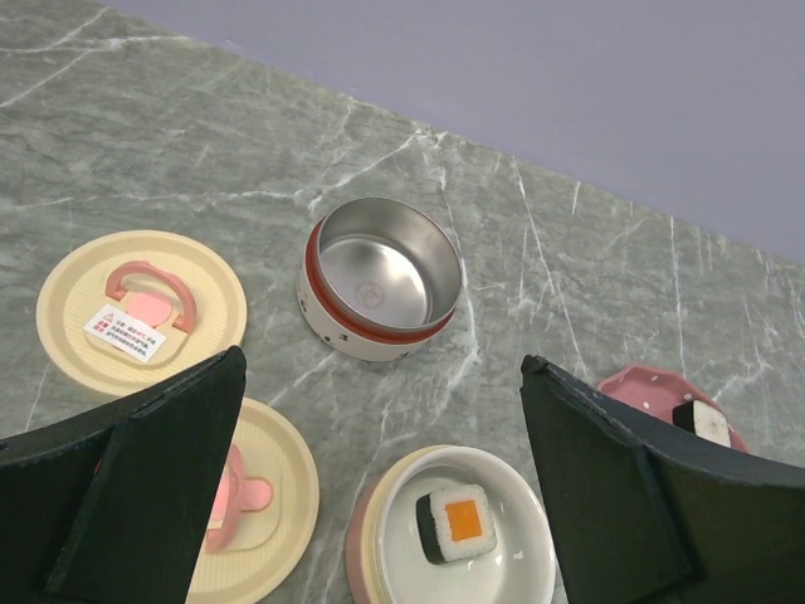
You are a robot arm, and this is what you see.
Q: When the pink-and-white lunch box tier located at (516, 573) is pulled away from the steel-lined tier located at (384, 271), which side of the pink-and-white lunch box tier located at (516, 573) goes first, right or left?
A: Right
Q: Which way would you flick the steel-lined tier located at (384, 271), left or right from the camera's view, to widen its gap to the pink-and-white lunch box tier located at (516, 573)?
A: Left
